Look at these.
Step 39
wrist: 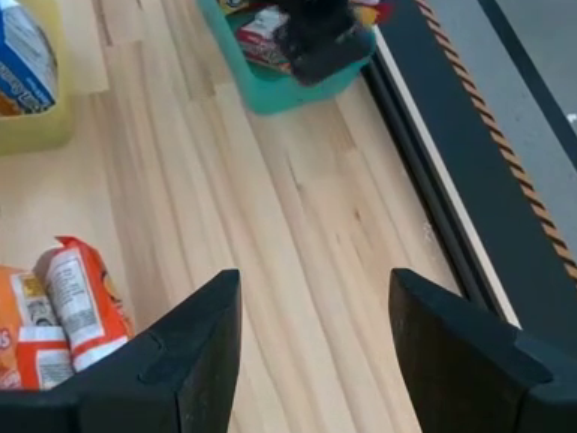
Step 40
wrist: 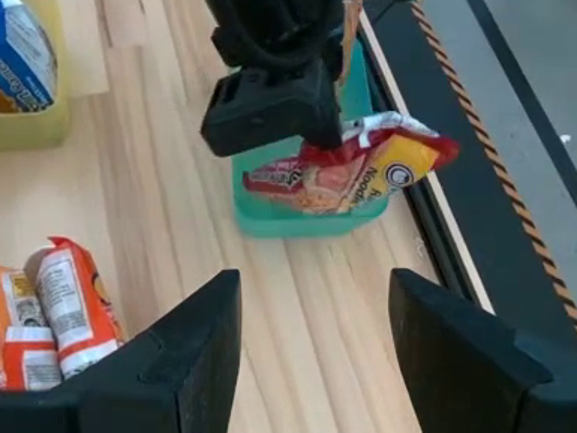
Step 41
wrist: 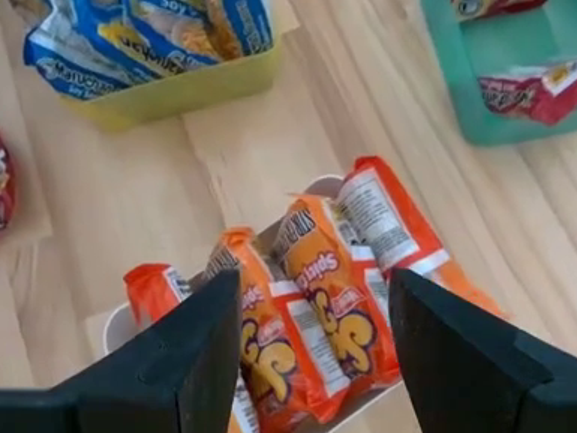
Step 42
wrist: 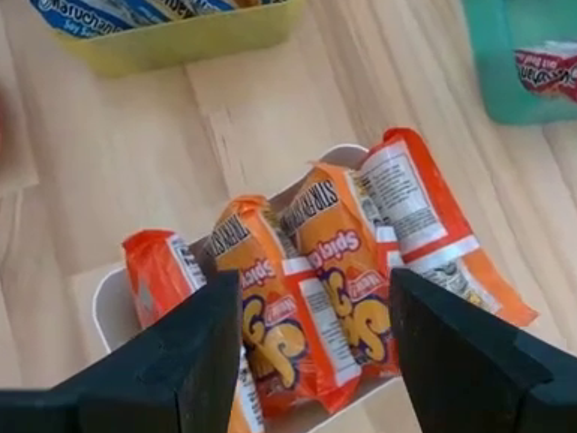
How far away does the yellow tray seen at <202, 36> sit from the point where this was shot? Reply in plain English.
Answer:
Somewhere near 36.1 centimetres.
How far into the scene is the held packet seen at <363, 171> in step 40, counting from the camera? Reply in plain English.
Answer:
Approximately 32.8 centimetres.
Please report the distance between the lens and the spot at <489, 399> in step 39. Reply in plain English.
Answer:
Roughly 7.0 centimetres.
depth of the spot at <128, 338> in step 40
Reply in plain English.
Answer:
Around 38.8 centimetres.
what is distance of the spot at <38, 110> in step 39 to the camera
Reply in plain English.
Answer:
The spot at <38, 110> in step 39 sits about 38.0 centimetres away.
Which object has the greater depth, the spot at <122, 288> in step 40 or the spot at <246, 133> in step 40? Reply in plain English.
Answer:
The spot at <122, 288> in step 40 is the farther one.
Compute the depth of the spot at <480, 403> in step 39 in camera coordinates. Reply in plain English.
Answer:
It's roughly 7.2 centimetres from the lens.
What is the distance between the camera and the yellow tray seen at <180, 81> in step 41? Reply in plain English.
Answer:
Around 38.0 centimetres.
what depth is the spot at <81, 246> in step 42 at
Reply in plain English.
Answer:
36.8 centimetres, roughly.
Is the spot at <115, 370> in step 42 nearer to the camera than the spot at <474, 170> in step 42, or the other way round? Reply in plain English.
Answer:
The closer one is the spot at <115, 370> in step 42.
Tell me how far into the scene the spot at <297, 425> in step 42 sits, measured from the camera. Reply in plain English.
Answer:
27.7 centimetres from the camera.
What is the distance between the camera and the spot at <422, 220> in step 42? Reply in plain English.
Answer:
That's 25.3 centimetres.
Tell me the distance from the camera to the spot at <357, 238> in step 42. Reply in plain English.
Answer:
Approximately 24.2 centimetres.
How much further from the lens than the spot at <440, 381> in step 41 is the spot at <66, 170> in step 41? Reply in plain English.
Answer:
Approximately 34.2 centimetres.
